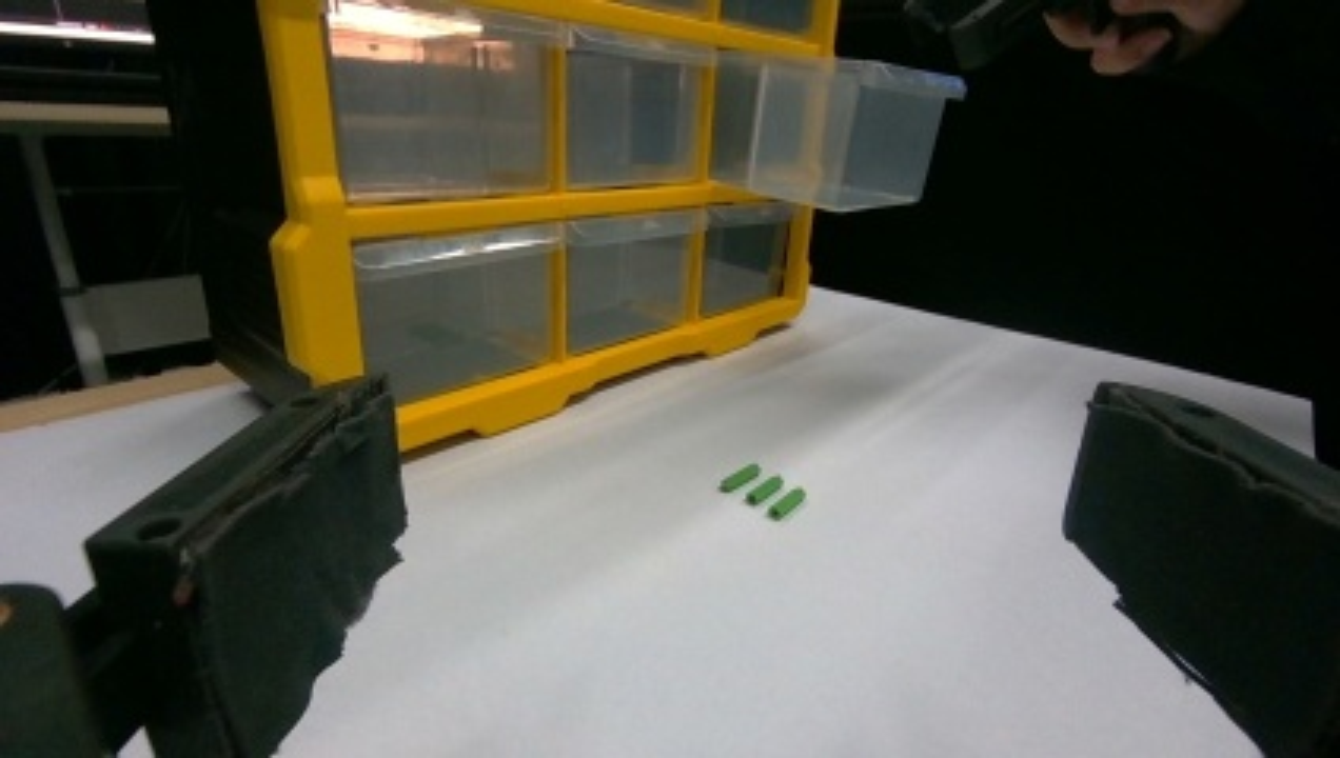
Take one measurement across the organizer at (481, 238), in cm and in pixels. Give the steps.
Real size ~ 40.8 cm
Edges: (194, 224), (810, 224)
Size in pixels = 810 - 194 = 616 px
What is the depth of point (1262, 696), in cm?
6.9
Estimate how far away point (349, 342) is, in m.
0.29
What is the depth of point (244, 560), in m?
0.06
